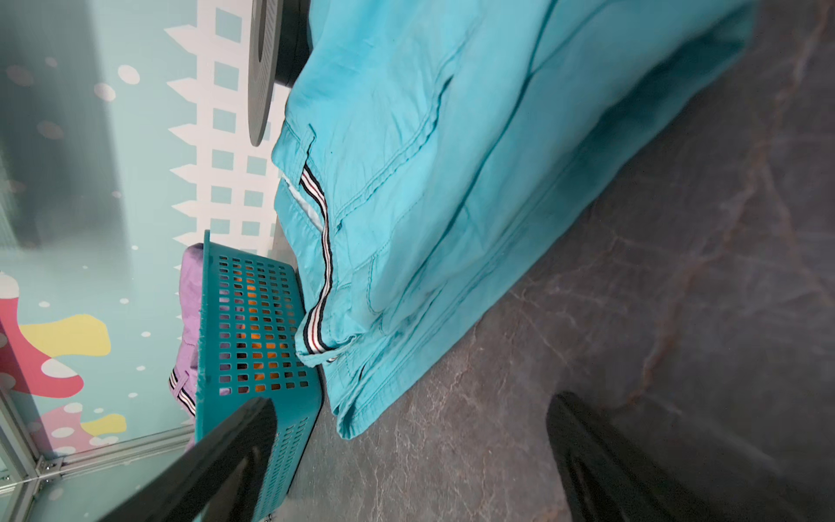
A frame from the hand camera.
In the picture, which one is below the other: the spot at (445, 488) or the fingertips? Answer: The spot at (445, 488).
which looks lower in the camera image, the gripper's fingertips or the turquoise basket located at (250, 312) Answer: The gripper's fingertips.
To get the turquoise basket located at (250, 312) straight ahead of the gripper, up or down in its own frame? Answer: down
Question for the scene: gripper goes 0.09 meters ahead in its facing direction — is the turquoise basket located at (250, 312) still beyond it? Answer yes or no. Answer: Yes.
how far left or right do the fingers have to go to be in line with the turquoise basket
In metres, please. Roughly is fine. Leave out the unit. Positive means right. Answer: -0.18
